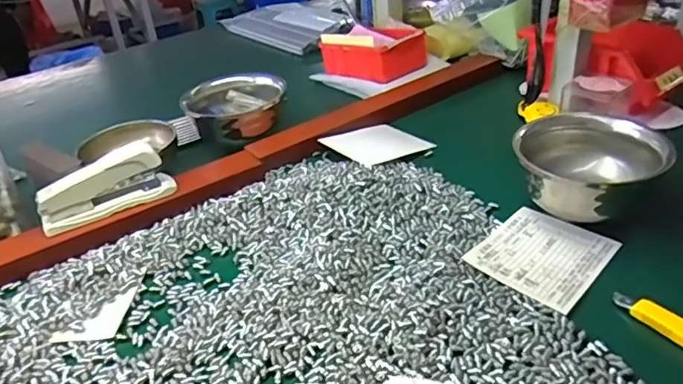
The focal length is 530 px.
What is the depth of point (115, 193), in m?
0.50
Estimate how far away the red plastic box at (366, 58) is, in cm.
79.0
